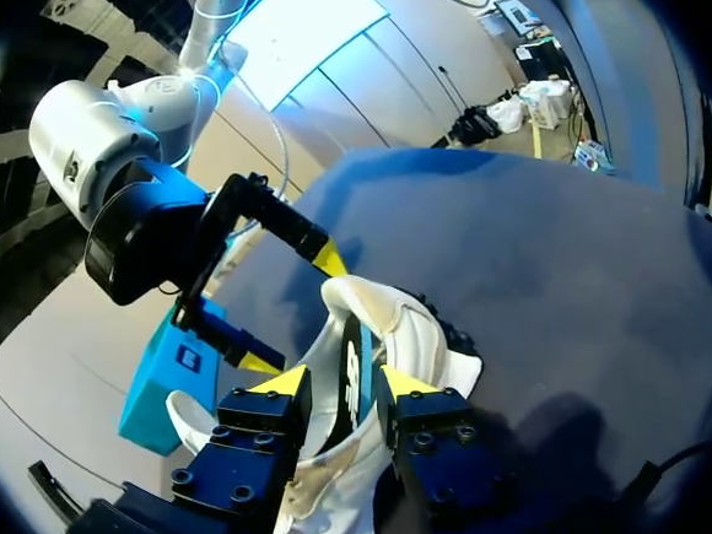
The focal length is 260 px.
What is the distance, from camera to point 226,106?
156.4cm

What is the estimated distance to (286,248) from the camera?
647mm

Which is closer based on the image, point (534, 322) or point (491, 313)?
point (534, 322)

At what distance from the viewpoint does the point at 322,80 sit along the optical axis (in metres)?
1.61

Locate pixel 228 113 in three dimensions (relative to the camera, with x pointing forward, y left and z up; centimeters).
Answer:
(160.6, 98.7, 121.7)

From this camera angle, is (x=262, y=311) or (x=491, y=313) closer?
(x=491, y=313)

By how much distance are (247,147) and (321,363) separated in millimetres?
2109

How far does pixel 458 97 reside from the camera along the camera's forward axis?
1.87 meters

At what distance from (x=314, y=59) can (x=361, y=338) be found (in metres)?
1.65

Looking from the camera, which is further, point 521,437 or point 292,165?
point 292,165

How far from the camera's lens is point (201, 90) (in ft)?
1.03

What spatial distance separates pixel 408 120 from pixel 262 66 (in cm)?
126.3

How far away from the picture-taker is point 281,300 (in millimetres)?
470

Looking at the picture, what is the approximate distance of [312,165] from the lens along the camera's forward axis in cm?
200.7

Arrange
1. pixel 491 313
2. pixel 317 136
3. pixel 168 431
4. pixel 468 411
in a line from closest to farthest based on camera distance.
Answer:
pixel 468 411 → pixel 491 313 → pixel 168 431 → pixel 317 136

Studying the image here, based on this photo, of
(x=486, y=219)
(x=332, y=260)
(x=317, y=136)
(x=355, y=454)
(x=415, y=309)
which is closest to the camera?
(x=355, y=454)

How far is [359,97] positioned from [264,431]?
2190 mm

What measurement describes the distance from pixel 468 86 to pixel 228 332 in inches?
104.05

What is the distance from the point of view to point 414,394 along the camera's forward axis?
3.30 inches

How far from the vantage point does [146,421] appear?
0.32 metres

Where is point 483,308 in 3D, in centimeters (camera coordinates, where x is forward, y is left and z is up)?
(20.5, -11.1, -3.6)

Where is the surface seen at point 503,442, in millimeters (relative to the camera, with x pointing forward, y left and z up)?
(123, -100, -116)

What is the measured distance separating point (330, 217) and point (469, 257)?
15.02 inches
